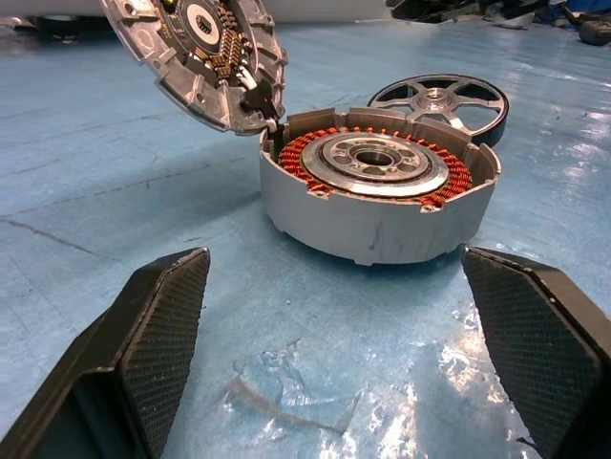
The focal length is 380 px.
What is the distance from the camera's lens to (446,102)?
0.231 m

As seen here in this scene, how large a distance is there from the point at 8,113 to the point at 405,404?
303mm

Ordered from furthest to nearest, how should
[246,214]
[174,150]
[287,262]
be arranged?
[174,150] → [246,214] → [287,262]

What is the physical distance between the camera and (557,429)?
66 mm

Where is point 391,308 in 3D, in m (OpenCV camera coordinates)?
(0.029, 0.026, 0.126)

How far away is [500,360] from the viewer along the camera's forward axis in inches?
3.41

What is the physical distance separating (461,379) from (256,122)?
122 millimetres

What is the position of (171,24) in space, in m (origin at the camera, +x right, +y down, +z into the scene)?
(-0.048, -0.074, 0.132)

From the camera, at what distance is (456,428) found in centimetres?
9.3

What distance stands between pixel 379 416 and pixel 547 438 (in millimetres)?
38

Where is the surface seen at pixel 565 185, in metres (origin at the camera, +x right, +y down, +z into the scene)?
(0.150, -0.026, 0.212)

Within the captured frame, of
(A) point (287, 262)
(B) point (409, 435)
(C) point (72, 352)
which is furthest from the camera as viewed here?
(A) point (287, 262)

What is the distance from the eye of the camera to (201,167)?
201mm

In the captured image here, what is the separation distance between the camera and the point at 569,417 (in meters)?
0.063

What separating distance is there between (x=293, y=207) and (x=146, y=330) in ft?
0.247

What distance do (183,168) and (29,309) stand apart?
104mm

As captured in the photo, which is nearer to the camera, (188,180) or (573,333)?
(573,333)

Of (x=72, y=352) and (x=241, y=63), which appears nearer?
(x=72, y=352)

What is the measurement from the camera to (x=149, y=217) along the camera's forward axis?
0.524 feet

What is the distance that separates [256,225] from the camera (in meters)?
0.161

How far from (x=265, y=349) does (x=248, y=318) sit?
1.3cm

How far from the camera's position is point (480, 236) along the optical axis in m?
0.165
